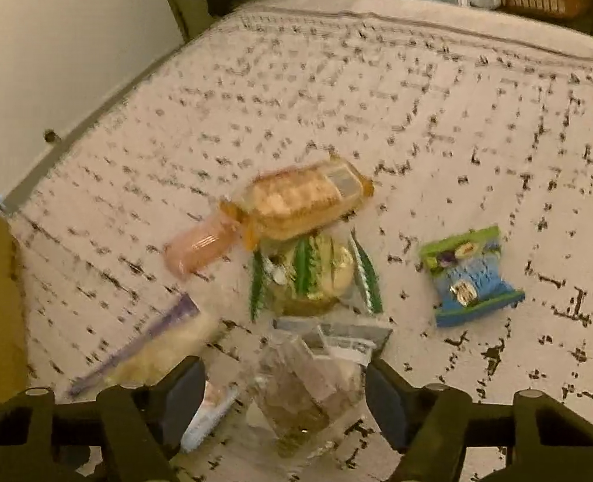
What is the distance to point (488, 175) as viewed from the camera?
0.288m

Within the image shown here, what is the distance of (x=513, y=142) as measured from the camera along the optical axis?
0.995ft

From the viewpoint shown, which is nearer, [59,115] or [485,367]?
[485,367]

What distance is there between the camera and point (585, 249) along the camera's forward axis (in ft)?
0.744

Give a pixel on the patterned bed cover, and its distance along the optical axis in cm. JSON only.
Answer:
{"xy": [476, 122], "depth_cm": 32.8}

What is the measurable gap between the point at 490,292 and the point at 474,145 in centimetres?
14.9

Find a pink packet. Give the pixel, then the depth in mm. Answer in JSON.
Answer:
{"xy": [199, 247], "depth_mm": 302}

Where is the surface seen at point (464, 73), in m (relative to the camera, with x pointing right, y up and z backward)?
(0.158, 0.159, -0.368)

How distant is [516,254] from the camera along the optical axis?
0.240 meters

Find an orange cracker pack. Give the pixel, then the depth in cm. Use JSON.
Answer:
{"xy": [302, 201], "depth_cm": 27.5}

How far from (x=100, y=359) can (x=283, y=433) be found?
166mm

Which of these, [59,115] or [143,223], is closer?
[143,223]

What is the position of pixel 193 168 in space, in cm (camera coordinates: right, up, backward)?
(-9.1, 6.5, -37.6)

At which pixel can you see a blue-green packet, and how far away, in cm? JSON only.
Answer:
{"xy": [468, 276], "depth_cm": 21.7}

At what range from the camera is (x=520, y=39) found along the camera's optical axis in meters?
0.386

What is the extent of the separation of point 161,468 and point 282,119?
35.9cm

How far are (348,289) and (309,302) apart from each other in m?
0.024

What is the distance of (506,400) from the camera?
0.188 meters

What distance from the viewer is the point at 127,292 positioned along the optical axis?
1.019 ft

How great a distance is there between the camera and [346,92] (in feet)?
1.270

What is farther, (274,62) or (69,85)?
(69,85)

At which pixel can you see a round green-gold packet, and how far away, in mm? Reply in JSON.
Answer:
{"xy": [313, 273], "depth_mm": 257}
